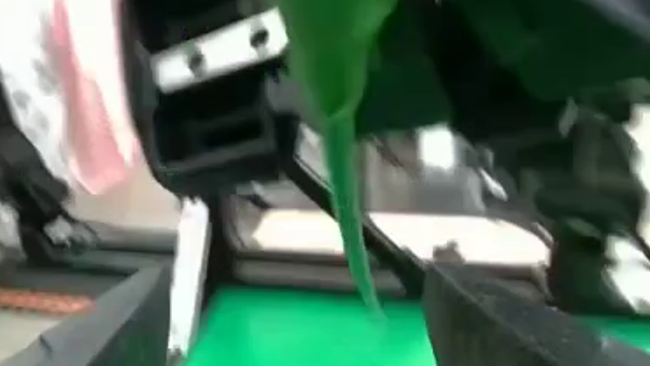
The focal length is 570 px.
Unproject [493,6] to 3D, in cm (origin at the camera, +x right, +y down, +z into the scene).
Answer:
(2.3, -2.4, 8.3)

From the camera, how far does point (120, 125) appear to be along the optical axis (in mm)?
3274

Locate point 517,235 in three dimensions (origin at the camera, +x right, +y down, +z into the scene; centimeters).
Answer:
(21.7, 6.1, 69.5)

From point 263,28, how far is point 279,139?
0.029 m

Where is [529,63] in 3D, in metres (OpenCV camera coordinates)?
(0.031, -0.018, 0.094)

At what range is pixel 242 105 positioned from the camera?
15.7 cm

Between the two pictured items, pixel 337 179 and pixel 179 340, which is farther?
pixel 179 340

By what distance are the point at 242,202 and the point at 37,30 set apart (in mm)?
2538

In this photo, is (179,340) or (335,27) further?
(179,340)

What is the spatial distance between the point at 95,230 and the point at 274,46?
2.321 ft

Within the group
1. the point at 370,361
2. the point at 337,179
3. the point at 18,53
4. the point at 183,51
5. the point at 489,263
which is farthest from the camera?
the point at 18,53

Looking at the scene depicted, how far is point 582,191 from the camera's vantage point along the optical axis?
0.510 m

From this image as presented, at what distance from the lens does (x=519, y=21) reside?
0.282 feet

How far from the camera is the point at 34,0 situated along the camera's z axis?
8.603ft

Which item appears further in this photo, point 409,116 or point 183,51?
point 183,51

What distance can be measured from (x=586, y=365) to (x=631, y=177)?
49.2cm

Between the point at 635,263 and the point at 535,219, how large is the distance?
114 mm

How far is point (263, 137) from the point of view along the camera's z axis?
15.6cm

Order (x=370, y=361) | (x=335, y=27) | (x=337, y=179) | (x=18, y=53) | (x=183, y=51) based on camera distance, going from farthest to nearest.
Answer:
1. (x=18, y=53)
2. (x=370, y=361)
3. (x=183, y=51)
4. (x=337, y=179)
5. (x=335, y=27)

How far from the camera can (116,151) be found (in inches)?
128.25

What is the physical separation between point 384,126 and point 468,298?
0.127ft

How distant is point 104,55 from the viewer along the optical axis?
10.441 feet

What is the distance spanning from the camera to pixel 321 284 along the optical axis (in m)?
0.646
